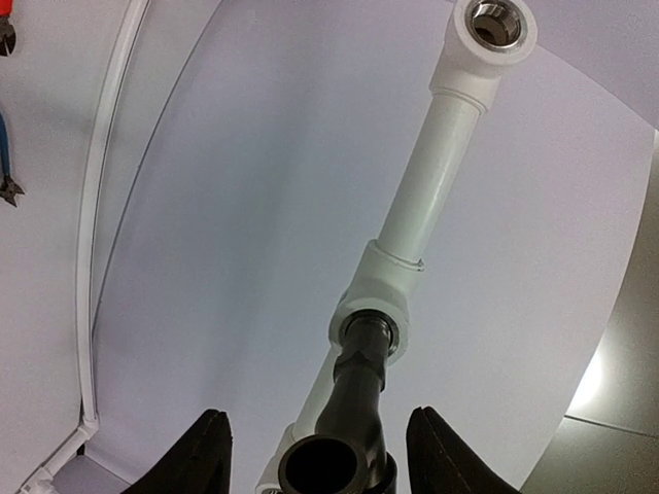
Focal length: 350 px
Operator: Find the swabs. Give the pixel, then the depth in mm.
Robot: The camera can't see the swabs from here.
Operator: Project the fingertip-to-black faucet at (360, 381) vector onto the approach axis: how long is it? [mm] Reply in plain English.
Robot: Counting only the direction the gripper points, the black faucet at (360, 381) is ahead of the jaw tips by 20 millimetres.
